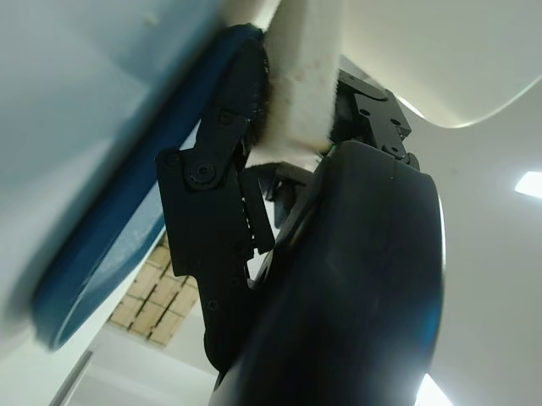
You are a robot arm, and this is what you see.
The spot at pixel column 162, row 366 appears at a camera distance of 3.07 metres.
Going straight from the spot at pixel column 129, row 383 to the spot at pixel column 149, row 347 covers 0.49 metres.
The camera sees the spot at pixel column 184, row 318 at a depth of 3.06 metres.
